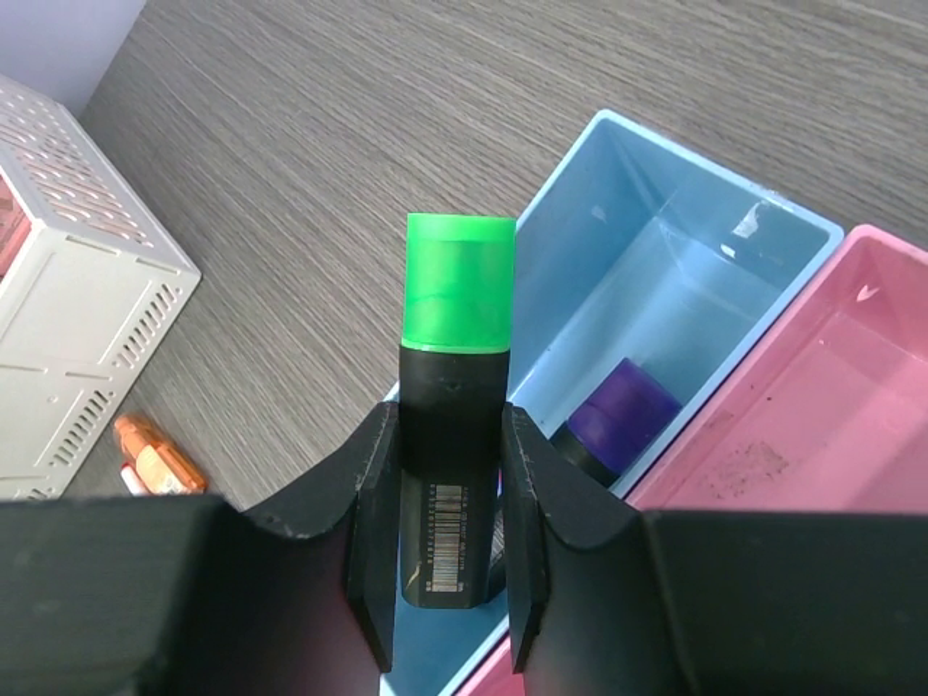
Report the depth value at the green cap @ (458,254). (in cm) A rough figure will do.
13 cm.
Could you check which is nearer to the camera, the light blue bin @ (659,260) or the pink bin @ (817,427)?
The pink bin.
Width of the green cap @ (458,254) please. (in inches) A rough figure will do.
1 in.
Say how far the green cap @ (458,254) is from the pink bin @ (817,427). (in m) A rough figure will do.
0.14 m.
